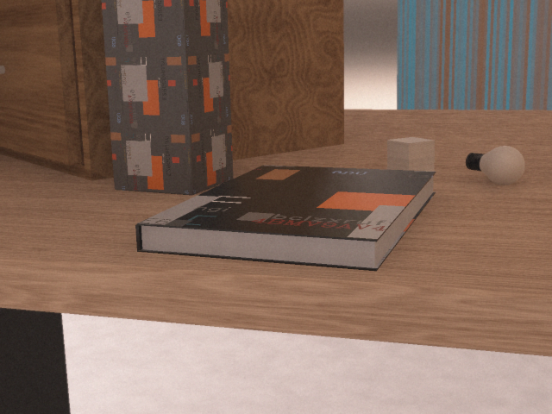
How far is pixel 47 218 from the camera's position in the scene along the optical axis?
52.1 cm

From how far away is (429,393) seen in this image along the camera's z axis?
179.2 cm

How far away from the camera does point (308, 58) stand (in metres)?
0.786

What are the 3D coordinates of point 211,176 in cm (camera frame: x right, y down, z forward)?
(-5.1, -2.4, 61.0)

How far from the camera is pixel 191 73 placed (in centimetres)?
57.2

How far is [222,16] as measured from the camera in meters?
0.609

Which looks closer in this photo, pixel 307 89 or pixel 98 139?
pixel 98 139

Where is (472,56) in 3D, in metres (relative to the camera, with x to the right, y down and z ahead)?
(1.301, -0.998, 5.134)

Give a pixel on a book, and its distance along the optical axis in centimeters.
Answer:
(295, 216), 43.9 centimeters

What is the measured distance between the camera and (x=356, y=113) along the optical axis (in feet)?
3.763

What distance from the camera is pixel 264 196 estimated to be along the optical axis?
1.630ft

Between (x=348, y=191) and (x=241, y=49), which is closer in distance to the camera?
(x=348, y=191)

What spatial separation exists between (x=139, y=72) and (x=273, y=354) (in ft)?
5.021

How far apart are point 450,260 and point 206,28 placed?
0.284 metres

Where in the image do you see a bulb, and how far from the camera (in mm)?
(498, 165), 582 mm

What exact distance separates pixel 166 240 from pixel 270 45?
37.1 cm

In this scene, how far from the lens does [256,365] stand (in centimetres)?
196.7

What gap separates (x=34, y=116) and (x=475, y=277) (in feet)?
1.529

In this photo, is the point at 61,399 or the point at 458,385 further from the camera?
the point at 458,385
